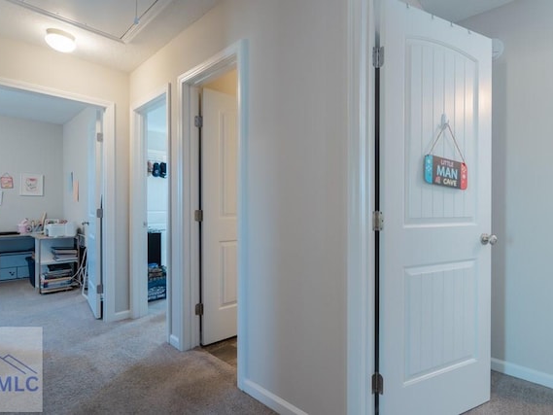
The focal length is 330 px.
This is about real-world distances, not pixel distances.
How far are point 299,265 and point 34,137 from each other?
5.32 m

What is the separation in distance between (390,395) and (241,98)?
1721 millimetres

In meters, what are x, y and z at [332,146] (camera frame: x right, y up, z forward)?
(0.26, 0.28, 1.53)

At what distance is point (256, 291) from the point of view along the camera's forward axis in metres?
1.91

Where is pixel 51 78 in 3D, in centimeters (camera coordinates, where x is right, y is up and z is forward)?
(-190, 109, 272)

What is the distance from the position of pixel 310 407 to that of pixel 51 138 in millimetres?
5602

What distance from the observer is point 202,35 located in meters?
2.30

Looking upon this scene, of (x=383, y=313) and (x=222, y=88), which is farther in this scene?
(x=222, y=88)

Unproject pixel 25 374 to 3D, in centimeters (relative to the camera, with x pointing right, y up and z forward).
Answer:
(-162, -108, 209)

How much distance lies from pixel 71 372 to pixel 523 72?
345 cm

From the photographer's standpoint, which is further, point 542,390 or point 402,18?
point 542,390

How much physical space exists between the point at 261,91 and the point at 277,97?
144mm

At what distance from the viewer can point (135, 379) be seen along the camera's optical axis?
6.70 feet

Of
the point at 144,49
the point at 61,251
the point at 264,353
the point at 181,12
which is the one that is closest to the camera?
the point at 264,353

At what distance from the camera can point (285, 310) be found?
174 cm

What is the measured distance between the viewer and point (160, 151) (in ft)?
16.5

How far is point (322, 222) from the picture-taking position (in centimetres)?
157

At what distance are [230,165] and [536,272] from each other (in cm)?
219

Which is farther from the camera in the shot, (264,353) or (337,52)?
(264,353)

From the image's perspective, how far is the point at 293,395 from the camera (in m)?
1.69

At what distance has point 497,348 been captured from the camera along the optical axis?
2215mm

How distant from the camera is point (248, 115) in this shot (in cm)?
197

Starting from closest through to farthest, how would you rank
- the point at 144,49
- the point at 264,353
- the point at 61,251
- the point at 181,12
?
the point at 264,353 < the point at 181,12 < the point at 144,49 < the point at 61,251
